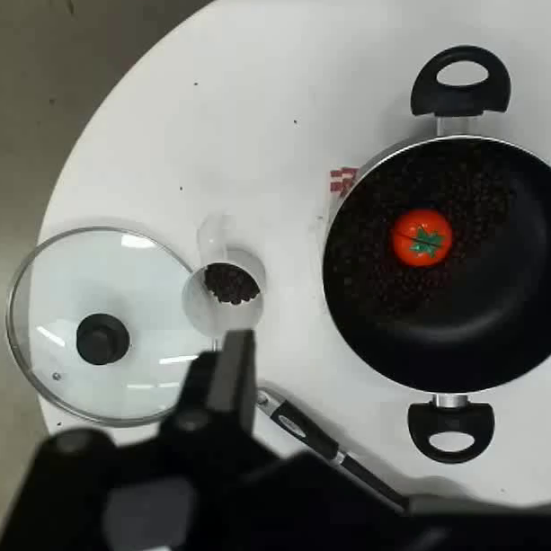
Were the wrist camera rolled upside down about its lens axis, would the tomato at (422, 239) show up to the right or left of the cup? left
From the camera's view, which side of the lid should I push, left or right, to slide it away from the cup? right
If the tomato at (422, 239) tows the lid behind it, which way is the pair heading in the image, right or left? right
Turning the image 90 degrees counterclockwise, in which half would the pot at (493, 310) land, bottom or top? top
